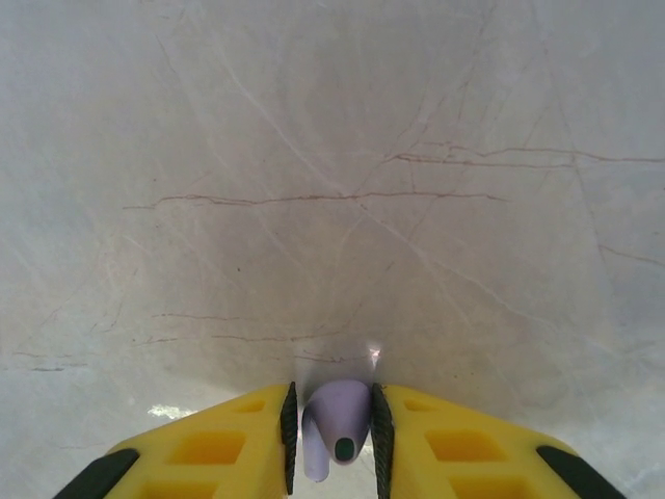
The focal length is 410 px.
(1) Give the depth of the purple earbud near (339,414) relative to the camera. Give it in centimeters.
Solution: 8.5
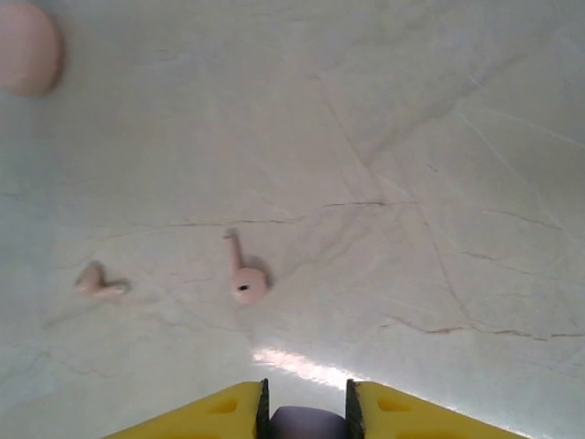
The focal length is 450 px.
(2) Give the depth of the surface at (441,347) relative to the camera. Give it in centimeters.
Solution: 16.9
